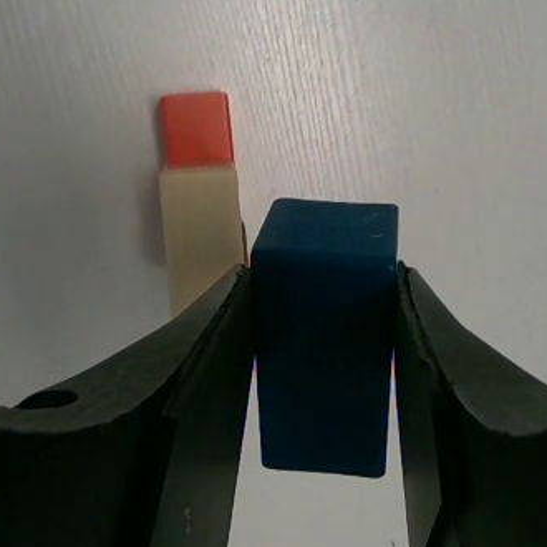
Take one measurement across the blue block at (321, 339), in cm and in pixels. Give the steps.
Physical span ≈ 6.5 cm
Edge pixels: (317, 471), (327, 202)
Span in pixels = √((327 - 317)² + (471 - 202)²) = 269 px
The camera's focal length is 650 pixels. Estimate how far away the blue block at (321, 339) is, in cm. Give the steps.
Depth = focal length × physical span / span in pixels = 650 × 6.5 / 269 = 15.7 cm
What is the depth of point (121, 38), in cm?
30.3
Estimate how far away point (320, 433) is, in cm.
15.4
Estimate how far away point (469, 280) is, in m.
0.374
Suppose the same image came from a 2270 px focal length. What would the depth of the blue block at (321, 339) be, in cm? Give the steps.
Depth = focal length × physical span / span in pixels = 2270 × 6.5 / 269 = 54.9 cm
